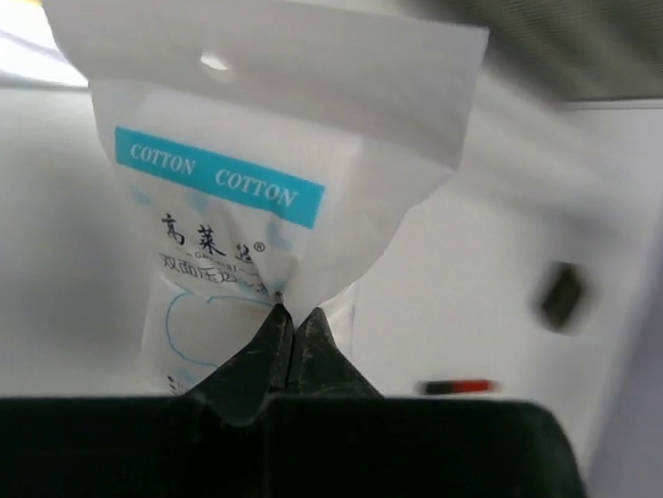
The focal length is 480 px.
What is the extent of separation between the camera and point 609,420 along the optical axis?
72.6 centimetres

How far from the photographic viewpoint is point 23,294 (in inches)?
10.52

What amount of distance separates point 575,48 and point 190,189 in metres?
0.36

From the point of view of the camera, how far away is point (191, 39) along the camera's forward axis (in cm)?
12.0

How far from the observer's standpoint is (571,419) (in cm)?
65.1

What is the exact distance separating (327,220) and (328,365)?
47mm

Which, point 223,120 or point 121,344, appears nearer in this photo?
point 223,120

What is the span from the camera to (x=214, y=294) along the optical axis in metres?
0.15

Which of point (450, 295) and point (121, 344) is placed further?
point (450, 295)

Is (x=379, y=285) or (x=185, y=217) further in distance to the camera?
(x=379, y=285)

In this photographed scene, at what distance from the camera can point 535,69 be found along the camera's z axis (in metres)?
0.43

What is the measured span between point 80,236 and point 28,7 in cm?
12.1

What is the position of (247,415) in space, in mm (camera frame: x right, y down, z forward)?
(-12, 24, 67)

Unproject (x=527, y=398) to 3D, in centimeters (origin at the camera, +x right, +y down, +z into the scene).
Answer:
(23.7, 18.0, 57.9)

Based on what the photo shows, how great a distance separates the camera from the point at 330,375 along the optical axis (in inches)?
3.49

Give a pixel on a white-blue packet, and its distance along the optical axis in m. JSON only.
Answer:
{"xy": [247, 209], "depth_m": 0.130}

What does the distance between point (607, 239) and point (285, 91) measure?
1.932 ft

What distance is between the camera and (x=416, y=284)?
0.43 meters
